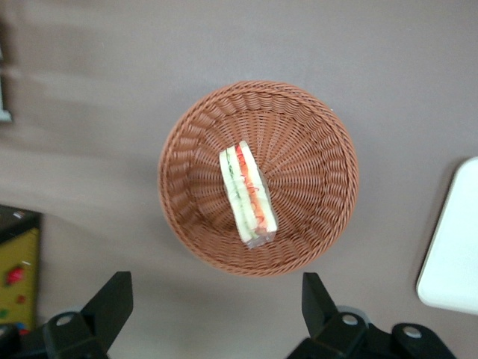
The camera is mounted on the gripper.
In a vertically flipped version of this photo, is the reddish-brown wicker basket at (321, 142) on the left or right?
Right.
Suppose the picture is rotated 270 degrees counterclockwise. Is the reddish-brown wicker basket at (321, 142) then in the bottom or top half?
Bottom.
